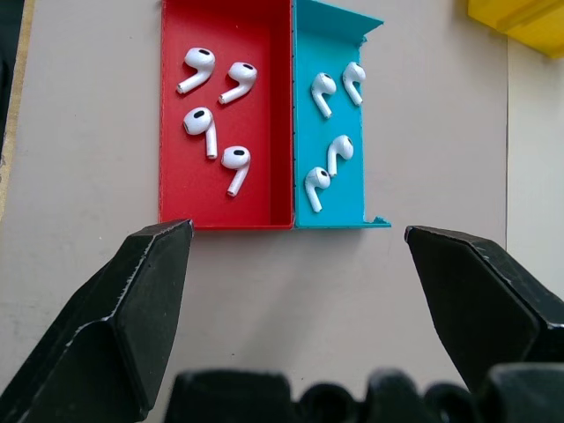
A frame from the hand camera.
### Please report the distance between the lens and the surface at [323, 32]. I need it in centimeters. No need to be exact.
25 centimeters

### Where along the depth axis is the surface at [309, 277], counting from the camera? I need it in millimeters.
232 millimeters

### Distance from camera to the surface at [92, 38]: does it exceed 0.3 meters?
no

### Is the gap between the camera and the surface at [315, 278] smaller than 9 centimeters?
no

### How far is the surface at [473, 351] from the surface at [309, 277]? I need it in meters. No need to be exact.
0.16 meters

